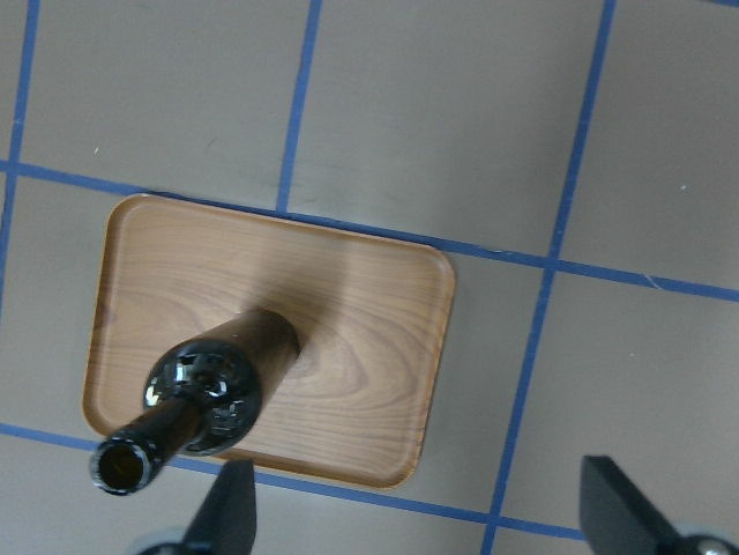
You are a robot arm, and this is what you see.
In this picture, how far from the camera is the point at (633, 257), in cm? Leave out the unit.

47.0

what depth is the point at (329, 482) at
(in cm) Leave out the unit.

49.7

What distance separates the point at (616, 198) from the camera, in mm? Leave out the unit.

466

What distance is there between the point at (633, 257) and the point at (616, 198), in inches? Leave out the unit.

2.1

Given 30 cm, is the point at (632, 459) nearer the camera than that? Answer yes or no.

no

